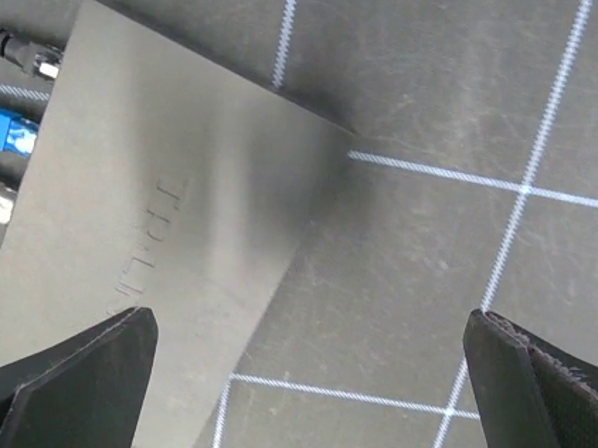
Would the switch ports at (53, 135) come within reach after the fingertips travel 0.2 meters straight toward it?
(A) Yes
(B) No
(A)
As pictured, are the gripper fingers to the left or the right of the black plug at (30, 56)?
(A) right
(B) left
(A)
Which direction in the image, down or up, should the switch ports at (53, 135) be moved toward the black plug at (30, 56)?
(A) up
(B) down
(A)
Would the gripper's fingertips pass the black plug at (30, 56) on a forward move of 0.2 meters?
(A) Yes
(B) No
(A)
